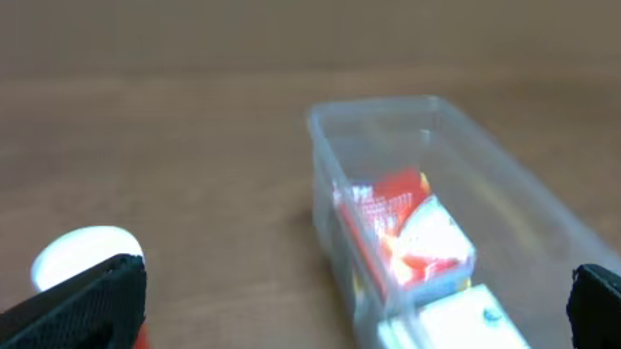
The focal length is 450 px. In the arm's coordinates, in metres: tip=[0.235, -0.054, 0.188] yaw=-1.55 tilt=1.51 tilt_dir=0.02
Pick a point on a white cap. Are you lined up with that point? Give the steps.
White cap: at (90, 244)
Spot straight below the gripper: below the picture
Offset right in the picture ≈ -0.094 m
Offset up in the picture ≈ 0.058 m
Picture right, in the arm's axes = (cos(yaw), sin(yaw)) = (cos(-1.55), sin(-1.55)) = (0.021, -1.000)
Picture up, in the arm's axes = (-sin(yaw), cos(yaw)) = (1.000, 0.021)
Move = offset right × picture right + offset up × picture up = -0.094 × (0.021, -1.000) + 0.058 × (1.000, 0.021) = (0.056, 0.095) m
New position = tip + move = (0.235, -0.054) + (0.056, 0.095) = (0.291, 0.041) m
Distance to move = √(0.056² + 0.095²) = 0.110 m
Lined up (within 0.02 m)? 0.110 ≥ 0.02, so no
